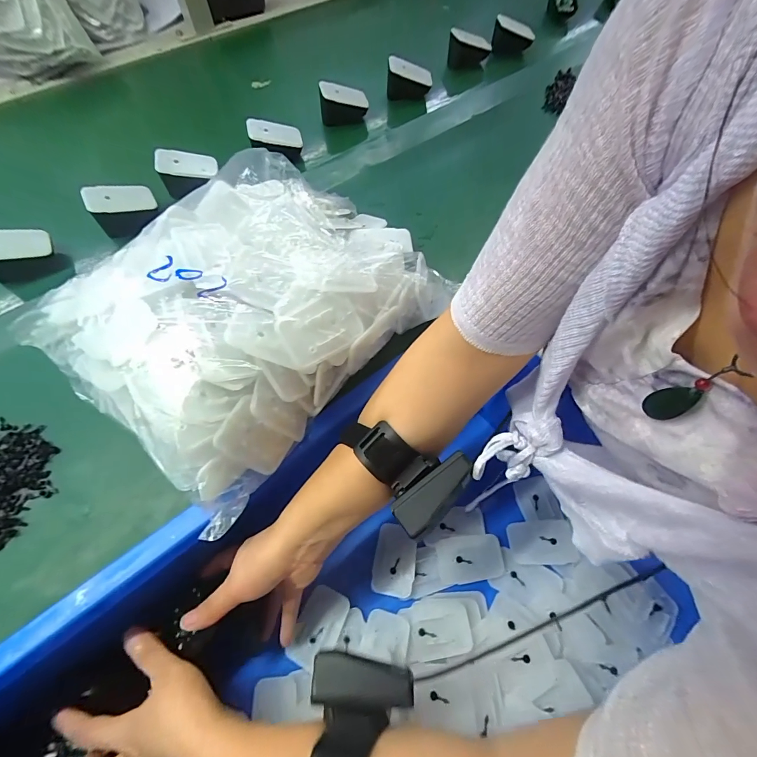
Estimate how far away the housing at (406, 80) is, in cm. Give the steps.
Edges: (394, 55), (394, 101)
True size ≈ 7.2 cm
Size in the image = 101 − 55 = 46 px
Focal length ≈ 370 px
Distance = focal length × true size ÷ size in the image = 370 × 7.2 ÷ 46 = 57.9 cm
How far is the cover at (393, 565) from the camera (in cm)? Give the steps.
Edges: (399, 526), (387, 595)
True size ≈ 7.8 cm
Size in the image = √((399 − 387)² + (595 − 526)²) = 70 px
Distance = focal length × true size ÷ size in the image = 370 × 7.8 ÷ 70 = 41.2 cm
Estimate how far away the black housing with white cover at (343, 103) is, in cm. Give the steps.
Edges: (320, 103), (368, 103)
True size ≈ 7.2 cm
Size in the image = 368 − 320 = 48 px
Distance = focal length × true size ÷ size in the image = 370 × 7.2 ÷ 48 = 55.5 cm
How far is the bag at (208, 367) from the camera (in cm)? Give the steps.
Edges: (154, 463), (407, 229)
True size ≈ 31.3 cm
Size in the image = √((407 − 154)² + (463 − 229)²) = 345 px
Distance = focal length × true size ÷ size in the image = 370 × 31.3 ÷ 345 = 33.6 cm
